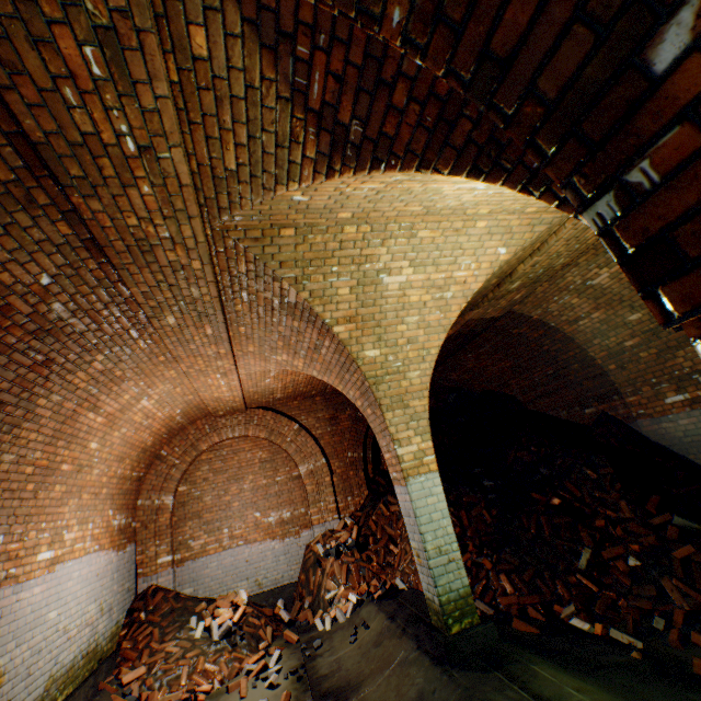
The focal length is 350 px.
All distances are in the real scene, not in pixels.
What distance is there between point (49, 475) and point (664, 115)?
6.46 meters

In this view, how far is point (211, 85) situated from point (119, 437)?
6080 mm

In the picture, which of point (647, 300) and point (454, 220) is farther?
point (454, 220)

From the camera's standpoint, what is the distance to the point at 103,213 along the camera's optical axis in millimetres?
2604

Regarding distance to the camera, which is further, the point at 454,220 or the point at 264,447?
the point at 264,447

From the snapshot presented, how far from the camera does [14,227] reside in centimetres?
253

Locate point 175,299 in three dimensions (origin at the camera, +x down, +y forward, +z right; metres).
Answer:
(-0.56, 3.82, -1.91)

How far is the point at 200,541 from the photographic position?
8.31m

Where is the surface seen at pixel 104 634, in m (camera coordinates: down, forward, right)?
(4.78, 5.89, -4.14)

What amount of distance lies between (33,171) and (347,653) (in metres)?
6.62

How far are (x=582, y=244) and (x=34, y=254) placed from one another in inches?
240

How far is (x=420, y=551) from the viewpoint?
4.24 metres

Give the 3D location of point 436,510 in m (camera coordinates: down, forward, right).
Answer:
(1.97, 4.29, 1.05)

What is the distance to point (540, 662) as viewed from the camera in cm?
339

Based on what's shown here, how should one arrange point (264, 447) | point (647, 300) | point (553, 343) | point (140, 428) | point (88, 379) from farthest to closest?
1. point (264, 447)
2. point (553, 343)
3. point (140, 428)
4. point (88, 379)
5. point (647, 300)

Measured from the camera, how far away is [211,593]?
26.2 ft

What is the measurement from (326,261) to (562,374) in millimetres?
6377

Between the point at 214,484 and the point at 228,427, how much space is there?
56.1 inches

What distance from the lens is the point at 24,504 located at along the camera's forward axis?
4246 millimetres

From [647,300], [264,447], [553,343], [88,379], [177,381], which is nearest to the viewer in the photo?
[647,300]

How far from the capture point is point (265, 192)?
2.71 meters

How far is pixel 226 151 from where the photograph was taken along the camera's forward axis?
2.44m

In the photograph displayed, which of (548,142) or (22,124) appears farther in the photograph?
(22,124)
